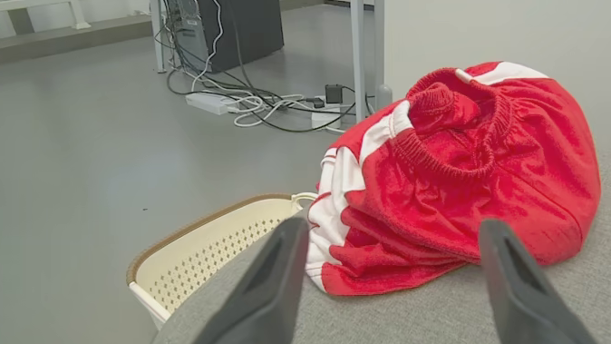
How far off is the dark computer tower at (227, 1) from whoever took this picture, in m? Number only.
2.120
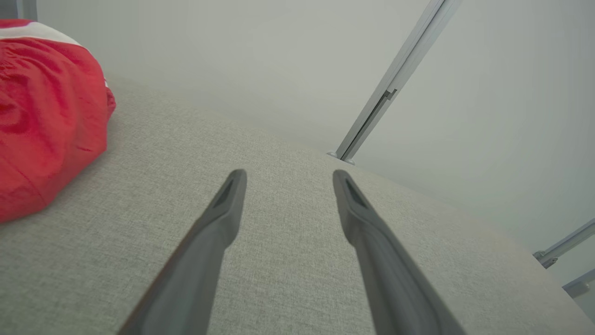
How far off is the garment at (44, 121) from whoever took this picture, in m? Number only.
0.165
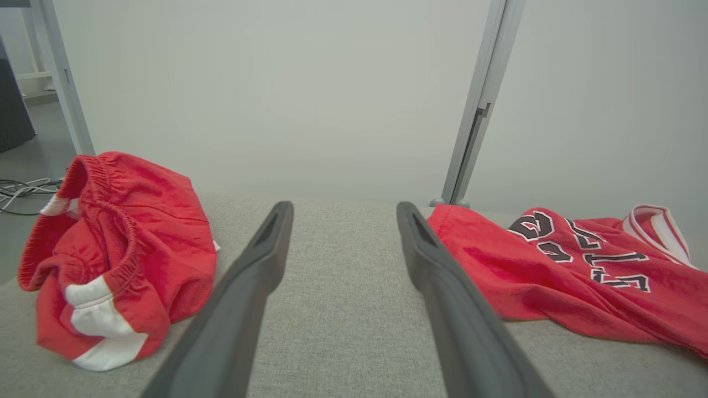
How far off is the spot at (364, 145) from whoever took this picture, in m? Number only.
0.693
